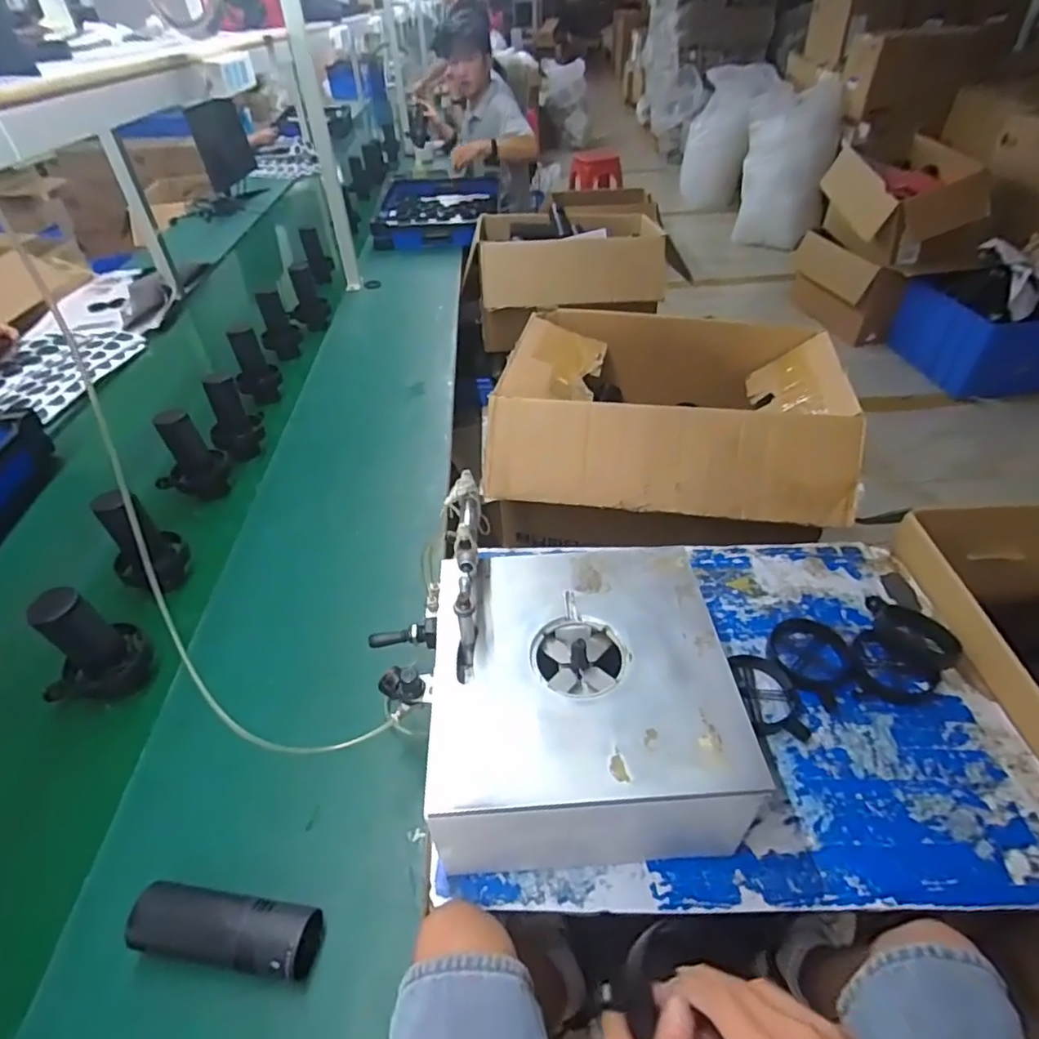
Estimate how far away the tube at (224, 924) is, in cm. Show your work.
Opposite edges: (129, 913), (321, 947)
Physical size: about 18.0 cm
Size in pixels = sqrt((321 - 129)^2 + (947 - 913)^2) = 195 px
Focal length: about 580 px
Distance = focal length * physical size / size in pixels = 580 * 18.0 / 195 = 53.5 cm
